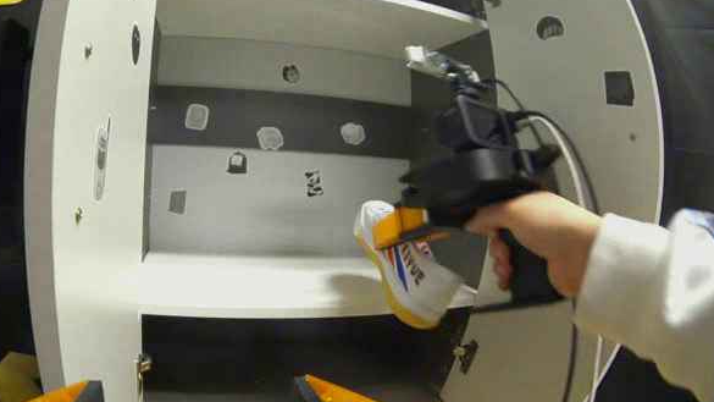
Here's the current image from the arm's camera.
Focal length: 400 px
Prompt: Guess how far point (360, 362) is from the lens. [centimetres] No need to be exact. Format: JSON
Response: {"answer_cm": 64}

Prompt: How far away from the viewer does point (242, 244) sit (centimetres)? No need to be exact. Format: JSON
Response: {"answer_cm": 67}

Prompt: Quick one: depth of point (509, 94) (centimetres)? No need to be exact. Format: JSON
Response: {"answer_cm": 50}

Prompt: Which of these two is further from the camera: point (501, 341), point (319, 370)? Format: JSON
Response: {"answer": "point (319, 370)"}

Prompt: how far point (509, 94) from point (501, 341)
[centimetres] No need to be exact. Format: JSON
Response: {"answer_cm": 36}

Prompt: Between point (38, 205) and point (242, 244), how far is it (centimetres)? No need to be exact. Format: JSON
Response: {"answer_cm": 56}

